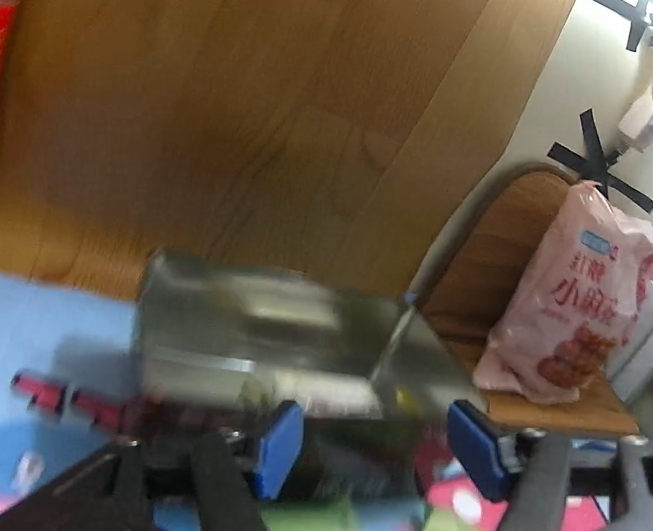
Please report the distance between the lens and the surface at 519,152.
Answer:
16.9 in
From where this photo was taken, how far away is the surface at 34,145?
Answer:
12.1 in
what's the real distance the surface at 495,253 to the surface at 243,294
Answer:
11.7 in
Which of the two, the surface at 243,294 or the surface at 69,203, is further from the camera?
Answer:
the surface at 69,203
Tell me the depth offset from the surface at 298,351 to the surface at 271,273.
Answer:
2.6 in
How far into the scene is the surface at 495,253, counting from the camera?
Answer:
18.3 in
